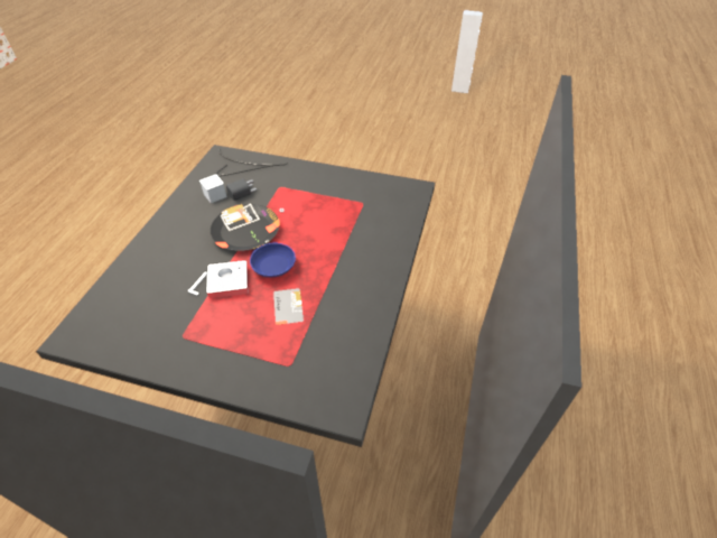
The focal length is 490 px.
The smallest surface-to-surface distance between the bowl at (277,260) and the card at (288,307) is 0.030 m.
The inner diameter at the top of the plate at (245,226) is 0.157 m.
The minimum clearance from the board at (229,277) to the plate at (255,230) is 0.038 m.
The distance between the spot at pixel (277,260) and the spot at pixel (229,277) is 0.111 m.
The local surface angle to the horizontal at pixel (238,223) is 0°.
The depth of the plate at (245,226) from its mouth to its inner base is 0.011 m.
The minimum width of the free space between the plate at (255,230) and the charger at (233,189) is 0.033 m.
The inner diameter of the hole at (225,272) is 0.033 m.
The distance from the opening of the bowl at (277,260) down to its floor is 0.021 m.
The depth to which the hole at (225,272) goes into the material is 0.017 m.
